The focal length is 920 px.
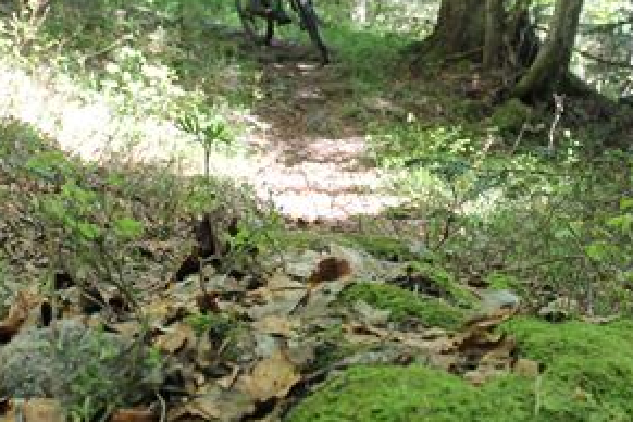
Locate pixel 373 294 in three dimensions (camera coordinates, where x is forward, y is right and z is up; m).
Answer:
(3.19, 0.20, -0.28)

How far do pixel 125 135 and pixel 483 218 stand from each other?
2870 millimetres

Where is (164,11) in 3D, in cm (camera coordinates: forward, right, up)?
(1282, -212, 278)

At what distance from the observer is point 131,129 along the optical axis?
7.72m

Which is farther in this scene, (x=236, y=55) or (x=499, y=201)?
(x=236, y=55)

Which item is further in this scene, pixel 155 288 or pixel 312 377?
pixel 155 288

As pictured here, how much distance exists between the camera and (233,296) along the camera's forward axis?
3.27 meters

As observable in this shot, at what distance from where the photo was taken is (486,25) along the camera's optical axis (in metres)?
12.0

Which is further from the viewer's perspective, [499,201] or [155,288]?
[499,201]

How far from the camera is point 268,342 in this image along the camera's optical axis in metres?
2.80

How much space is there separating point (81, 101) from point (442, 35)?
5.89 meters

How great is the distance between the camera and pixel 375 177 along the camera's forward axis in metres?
8.27

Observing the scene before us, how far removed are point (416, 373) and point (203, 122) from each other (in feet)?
22.1

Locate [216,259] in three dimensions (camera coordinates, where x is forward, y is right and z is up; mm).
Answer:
(3675, -388, -187)

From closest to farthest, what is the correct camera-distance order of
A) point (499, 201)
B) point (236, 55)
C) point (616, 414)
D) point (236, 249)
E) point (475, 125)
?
point (616, 414) < point (236, 249) < point (499, 201) < point (475, 125) < point (236, 55)

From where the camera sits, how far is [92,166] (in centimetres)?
640

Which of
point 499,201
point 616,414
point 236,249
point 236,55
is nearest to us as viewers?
point 616,414

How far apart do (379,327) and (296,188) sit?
4.79 m

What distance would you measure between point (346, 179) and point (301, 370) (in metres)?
5.68

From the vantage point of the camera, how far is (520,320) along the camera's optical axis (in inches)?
120

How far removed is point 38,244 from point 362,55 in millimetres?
8975

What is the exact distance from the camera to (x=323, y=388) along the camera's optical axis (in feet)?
8.09

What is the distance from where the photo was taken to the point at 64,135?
284 inches
